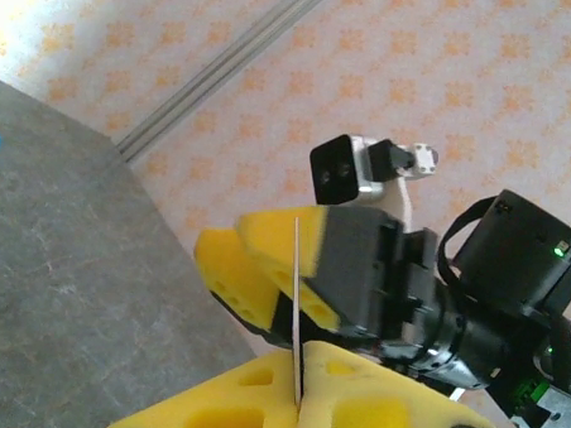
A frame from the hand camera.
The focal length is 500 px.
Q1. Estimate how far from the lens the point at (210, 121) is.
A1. 94.7 centimeters

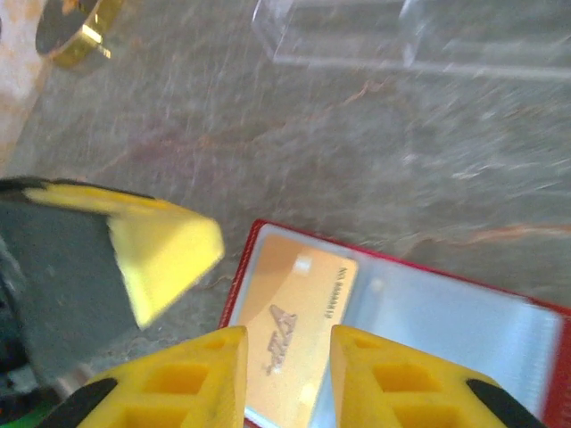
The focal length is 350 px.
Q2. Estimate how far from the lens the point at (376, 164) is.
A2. 18.5 centimeters

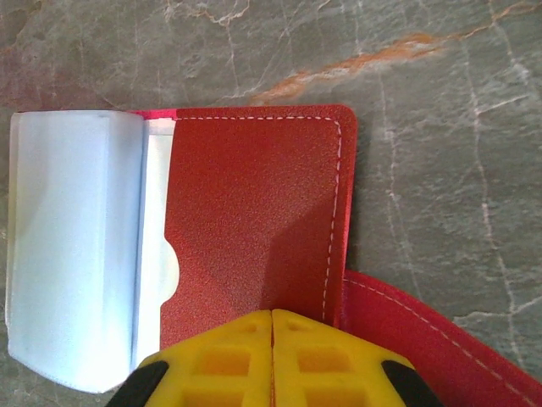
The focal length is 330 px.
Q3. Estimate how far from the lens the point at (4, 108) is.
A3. 17.0 centimeters

